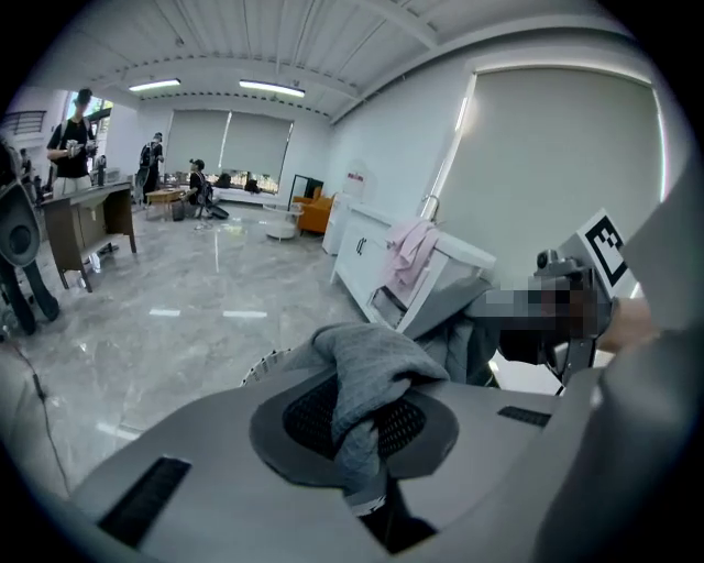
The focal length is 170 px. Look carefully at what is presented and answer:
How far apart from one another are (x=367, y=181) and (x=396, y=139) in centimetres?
65.5

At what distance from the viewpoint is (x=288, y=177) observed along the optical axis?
3963 millimetres

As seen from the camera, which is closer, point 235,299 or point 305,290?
point 235,299

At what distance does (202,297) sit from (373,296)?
1.228m

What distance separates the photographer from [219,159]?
316.6 centimetres

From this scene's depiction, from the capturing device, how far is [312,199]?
3708mm

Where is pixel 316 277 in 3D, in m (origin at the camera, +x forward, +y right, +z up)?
(1.690, -0.330, 0.046)

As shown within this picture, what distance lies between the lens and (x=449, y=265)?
62.6 cm

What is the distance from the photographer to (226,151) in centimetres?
310.6

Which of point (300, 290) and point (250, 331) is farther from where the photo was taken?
point (300, 290)

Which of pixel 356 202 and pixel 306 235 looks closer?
pixel 356 202

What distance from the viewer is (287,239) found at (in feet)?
8.052

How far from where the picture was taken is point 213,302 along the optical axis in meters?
0.980

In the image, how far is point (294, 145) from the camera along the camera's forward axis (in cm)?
353.1

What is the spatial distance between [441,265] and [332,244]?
1826 mm

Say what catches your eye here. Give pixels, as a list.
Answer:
- grey cloth (369, 390)

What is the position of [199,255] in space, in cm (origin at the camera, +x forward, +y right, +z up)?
(140.2, -157.0, 28.0)

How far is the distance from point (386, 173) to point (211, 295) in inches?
82.59
